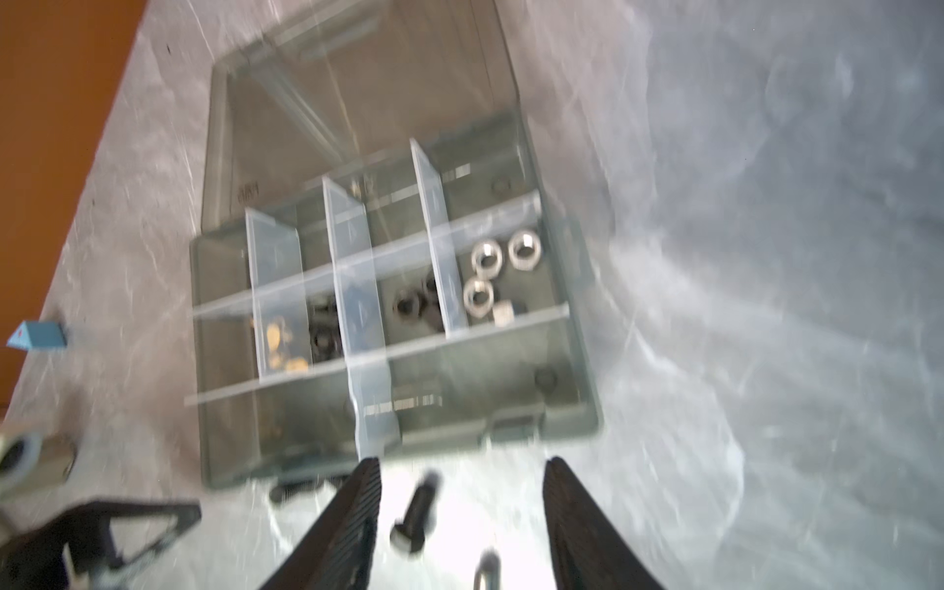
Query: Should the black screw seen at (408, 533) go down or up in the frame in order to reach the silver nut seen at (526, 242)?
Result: Up.
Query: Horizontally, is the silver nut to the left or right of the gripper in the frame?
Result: Right.
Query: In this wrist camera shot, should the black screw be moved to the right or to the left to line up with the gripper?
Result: Right.
